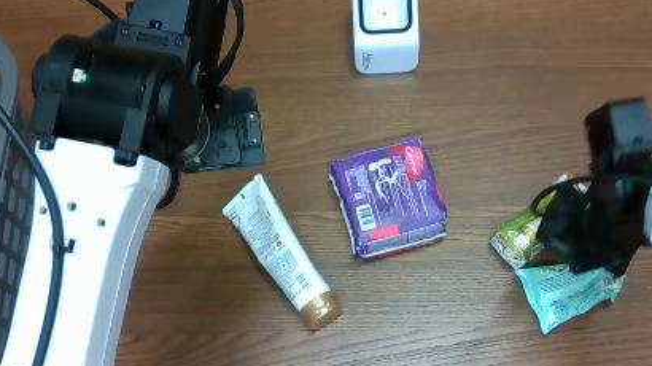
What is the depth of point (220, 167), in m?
0.598
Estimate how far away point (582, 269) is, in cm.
78.9
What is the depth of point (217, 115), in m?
0.592
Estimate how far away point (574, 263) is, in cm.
78.6
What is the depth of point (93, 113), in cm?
40.4
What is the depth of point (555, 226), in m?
0.771
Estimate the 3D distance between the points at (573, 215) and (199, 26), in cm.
46.1
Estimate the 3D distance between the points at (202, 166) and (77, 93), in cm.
18.9
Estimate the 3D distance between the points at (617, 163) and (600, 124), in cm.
8.1
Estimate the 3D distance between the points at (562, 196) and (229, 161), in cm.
37.9
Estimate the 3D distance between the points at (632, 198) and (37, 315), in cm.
47.1
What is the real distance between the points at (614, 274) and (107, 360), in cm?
54.3
